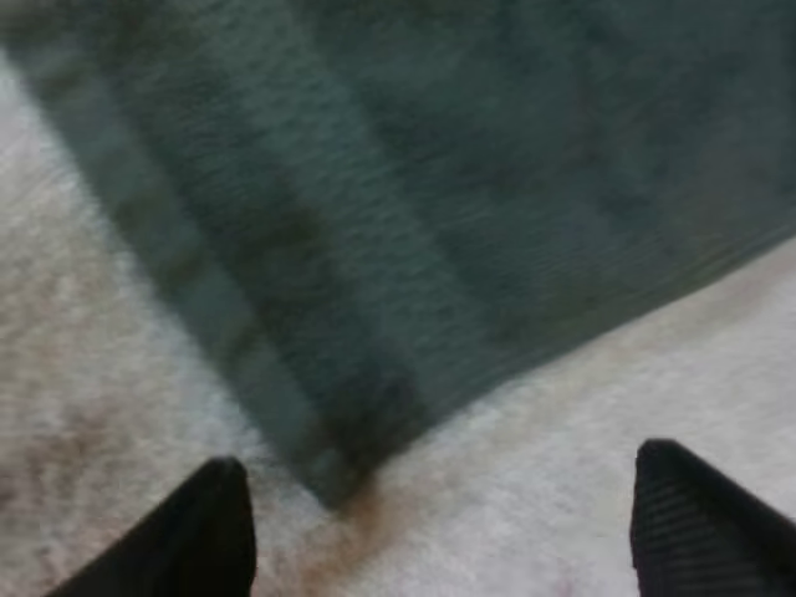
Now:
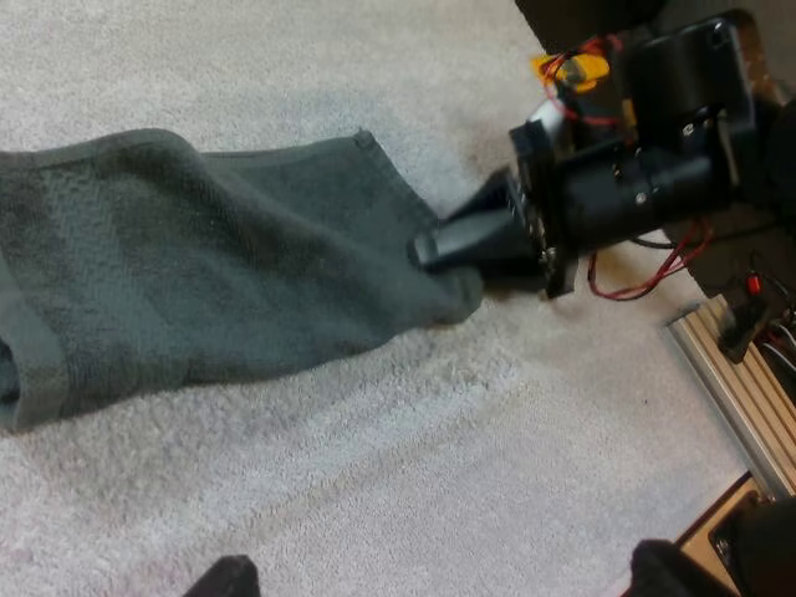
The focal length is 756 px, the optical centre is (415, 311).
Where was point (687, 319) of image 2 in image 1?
out of view
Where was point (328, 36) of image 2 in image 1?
out of view
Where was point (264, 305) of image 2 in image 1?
[511, 109]
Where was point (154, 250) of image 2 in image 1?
[322, 34]
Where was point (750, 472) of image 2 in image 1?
out of view
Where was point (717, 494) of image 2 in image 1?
out of view
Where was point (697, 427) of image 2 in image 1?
out of view
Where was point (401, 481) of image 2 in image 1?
[750, 381]
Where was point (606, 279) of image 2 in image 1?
out of view
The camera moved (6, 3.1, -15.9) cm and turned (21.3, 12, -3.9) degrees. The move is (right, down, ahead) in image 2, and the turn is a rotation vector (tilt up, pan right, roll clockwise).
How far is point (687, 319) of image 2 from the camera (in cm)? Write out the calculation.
Same point in image 1: out of view, so can't triangulate
Depth ≈ 59.6 cm
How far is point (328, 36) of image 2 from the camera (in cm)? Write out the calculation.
Same point in image 1: out of view, so can't triangulate
Depth ≈ 53.2 cm
